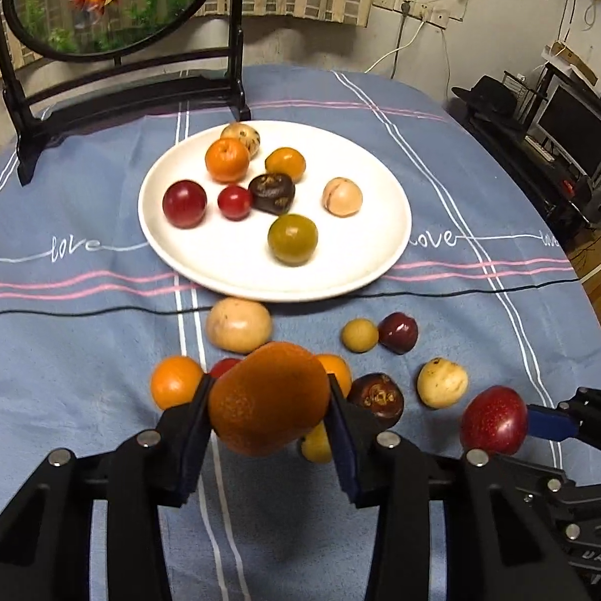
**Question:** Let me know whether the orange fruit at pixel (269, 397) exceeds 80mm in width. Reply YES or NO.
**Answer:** NO

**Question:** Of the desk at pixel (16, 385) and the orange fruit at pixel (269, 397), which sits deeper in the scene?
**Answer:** the desk

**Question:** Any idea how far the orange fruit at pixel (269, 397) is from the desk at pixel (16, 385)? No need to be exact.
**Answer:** 23cm

